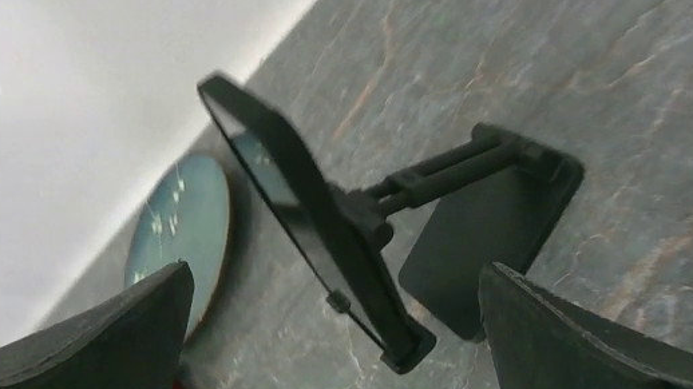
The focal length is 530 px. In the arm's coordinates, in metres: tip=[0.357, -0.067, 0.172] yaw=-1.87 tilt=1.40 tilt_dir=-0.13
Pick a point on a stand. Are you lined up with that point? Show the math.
Stand: pixel (506, 187)
Where the gripper would land if lowered straight down: (570, 351)
Offset right in the picture ≈ -0.014 m
Offset up in the picture ≈ 0.091 m
Picture right, in the arm's axes = (cos(yaw), sin(yaw)) = (cos(-1.87), sin(-1.87)) = (-0.295, -0.956)
Picture up, in the arm's axes = (-sin(yaw), cos(yaw)) = (0.956, -0.295)
Move = offset right × picture right + offset up × picture up = -0.014 × (-0.295, -0.956) + 0.091 × (0.956, -0.295) = (0.091, -0.013) m
Goal = tip + move = (0.357, -0.067) + (0.091, -0.013) = (0.448, -0.080) m
Length of the move = √(0.091² + (-0.013)²) = 0.092 m
Lined up (within 0.02 m)? 0.092 ≥ 0.02, so no
